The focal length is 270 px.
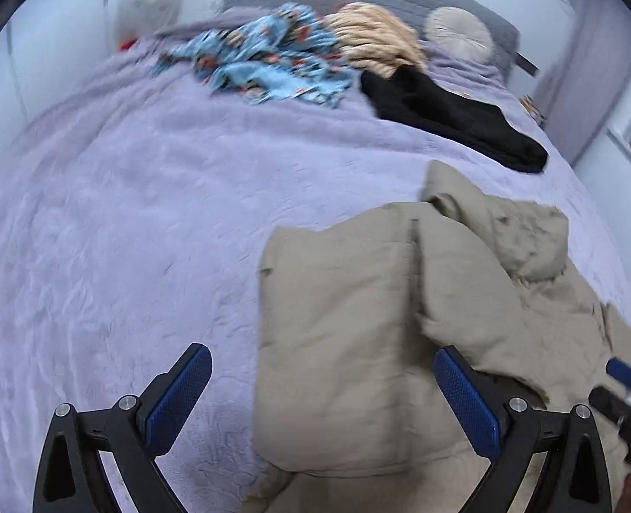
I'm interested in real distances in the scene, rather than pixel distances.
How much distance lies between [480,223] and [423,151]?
7.83 inches

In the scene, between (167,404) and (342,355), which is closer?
(167,404)

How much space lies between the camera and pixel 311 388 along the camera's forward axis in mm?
152

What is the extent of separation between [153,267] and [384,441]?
0.745 ft

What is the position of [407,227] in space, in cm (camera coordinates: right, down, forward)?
(8.3, -2.7, 23.1)

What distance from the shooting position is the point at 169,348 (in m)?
0.174

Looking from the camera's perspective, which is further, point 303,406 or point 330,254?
point 330,254

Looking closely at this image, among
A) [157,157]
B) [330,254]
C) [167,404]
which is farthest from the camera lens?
[157,157]

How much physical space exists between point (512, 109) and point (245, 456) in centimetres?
127.8

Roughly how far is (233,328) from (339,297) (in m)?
0.086

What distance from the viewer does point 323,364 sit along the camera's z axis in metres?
0.161

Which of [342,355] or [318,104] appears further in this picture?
[318,104]

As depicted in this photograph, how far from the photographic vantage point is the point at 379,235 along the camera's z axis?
227 millimetres

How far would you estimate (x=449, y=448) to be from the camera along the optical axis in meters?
0.139

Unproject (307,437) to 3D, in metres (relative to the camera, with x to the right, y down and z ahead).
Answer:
(-0.005, 0.108, 0.134)

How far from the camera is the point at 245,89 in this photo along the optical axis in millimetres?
387

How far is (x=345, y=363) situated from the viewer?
0.535 feet

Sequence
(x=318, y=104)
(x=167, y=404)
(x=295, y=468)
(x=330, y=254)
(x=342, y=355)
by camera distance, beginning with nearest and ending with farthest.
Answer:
(x=167, y=404)
(x=295, y=468)
(x=342, y=355)
(x=330, y=254)
(x=318, y=104)

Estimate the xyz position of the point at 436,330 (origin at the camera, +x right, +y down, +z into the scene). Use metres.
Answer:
(0.074, 0.045, 0.147)

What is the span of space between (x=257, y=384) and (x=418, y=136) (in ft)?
1.380

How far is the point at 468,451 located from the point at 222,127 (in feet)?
1.469

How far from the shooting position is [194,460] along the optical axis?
132mm

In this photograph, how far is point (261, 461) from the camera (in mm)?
141
